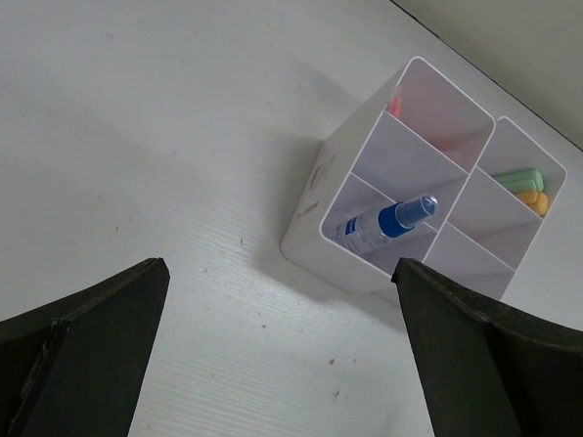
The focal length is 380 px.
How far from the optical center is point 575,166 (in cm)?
64.6

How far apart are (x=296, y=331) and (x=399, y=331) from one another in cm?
11.4

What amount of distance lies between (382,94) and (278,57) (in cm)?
15.3

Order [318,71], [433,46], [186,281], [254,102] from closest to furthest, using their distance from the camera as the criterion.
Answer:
[186,281], [254,102], [318,71], [433,46]

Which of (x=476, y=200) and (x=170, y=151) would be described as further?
(x=476, y=200)

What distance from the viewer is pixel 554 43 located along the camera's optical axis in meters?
0.542

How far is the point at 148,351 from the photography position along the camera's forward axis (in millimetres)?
132

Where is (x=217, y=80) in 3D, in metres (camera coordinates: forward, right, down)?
(0.362, -0.069, -0.130)

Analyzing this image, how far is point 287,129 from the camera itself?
0.383m

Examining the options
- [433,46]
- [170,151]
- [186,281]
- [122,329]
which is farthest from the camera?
[433,46]

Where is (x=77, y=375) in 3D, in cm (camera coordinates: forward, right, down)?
(9.0, -5.1, 3.7)

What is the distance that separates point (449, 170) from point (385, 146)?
2.21 inches

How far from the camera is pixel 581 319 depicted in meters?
0.521

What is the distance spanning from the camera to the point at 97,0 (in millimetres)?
330

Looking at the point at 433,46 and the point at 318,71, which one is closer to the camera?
the point at 318,71

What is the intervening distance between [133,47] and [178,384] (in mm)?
280

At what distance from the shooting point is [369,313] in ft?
1.193

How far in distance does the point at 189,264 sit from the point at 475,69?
1.754 feet

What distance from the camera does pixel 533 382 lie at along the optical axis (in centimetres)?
6.4

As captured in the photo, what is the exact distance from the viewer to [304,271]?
345mm

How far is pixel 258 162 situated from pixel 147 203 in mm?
108

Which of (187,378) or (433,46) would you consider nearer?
(187,378)

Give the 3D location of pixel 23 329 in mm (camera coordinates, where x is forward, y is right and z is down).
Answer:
(80, -56, 24)
